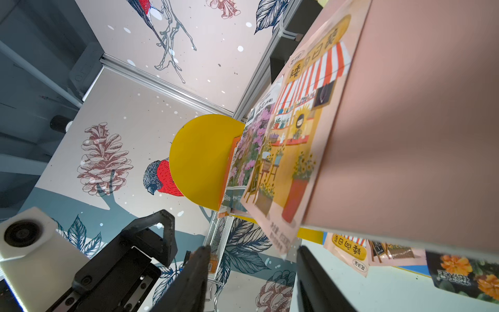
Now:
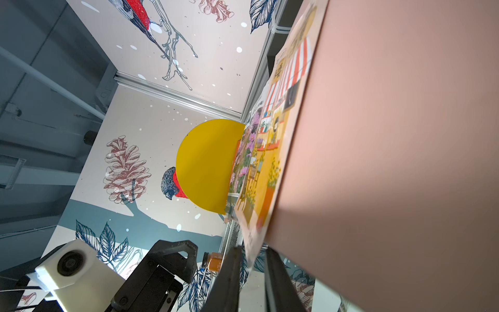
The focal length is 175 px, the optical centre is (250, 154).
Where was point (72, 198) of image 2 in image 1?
[38, 186]
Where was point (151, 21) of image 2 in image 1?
[152, 6]
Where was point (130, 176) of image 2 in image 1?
[109, 166]
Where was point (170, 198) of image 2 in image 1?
[152, 193]
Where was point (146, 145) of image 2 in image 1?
[130, 135]
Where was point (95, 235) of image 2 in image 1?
[63, 229]
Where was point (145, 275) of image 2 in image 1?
moved
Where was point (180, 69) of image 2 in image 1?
[175, 60]
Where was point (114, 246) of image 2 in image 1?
[84, 241]
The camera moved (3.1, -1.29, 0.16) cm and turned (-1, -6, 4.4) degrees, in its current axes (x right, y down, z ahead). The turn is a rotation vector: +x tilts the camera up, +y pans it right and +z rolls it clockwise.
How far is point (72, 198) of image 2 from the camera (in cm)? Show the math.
Same point in image 1: (38, 186)
Lens distortion: small
Without the rotation = (38, 186) rotated by (1, 6, -4.4) degrees = (81, 193)
Disparity in x = 81 - 72 = 9 px, too small to triangulate
Depth ≈ 62.4 cm
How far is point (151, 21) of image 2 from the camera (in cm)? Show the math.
Same point in image 1: (152, 6)
Lens distortion: small, but non-square pixels can throw off triangulation
Depth ≈ 44.4 cm
